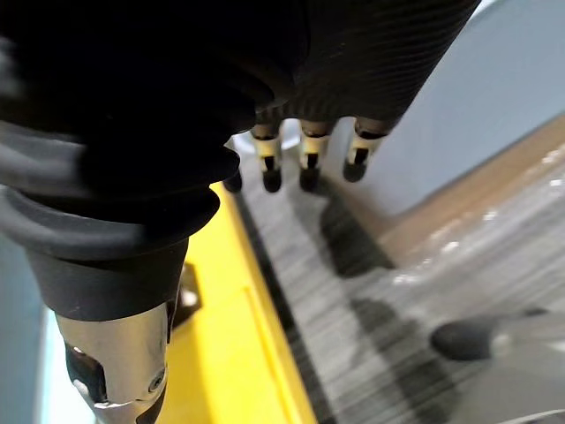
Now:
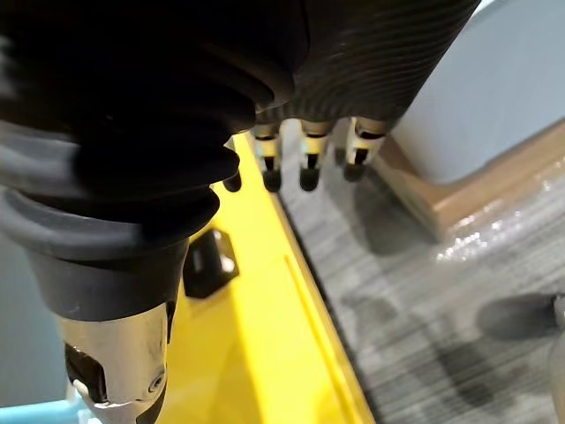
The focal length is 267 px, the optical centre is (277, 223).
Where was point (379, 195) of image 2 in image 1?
[342, 220]
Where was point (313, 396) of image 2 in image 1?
out of view
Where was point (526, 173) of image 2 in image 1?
[466, 203]
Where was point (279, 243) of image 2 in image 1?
[241, 273]
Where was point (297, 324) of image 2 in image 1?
[255, 355]
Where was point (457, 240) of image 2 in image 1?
[412, 265]
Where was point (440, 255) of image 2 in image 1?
[397, 280]
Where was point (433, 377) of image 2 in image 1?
[392, 401]
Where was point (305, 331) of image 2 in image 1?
[263, 362]
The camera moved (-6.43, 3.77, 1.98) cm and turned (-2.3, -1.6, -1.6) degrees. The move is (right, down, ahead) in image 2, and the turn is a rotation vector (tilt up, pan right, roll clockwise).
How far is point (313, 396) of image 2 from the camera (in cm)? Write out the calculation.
In image 1: out of view, so can't triangulate
Estimated depth: about 40.4 cm
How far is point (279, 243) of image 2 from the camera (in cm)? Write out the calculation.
In image 1: (241, 273)
Lens distortion: small
With the camera's turn undone = (241, 273) rotated by (2.3, 1.6, 1.6) degrees = (248, 261)
Disparity in x = 248 - 279 = -31 px
Pixels from centre = 248 - 277 = -29 px
Depth = (focal length * move right - pixels from centre * move ahead) / disparity = (267 * (-6.43) - (-29) * 1.98) / (-31) = (-1716.81 - (-57.42)) / (-31) = -1659.39 / (-31) = 53.5 cm
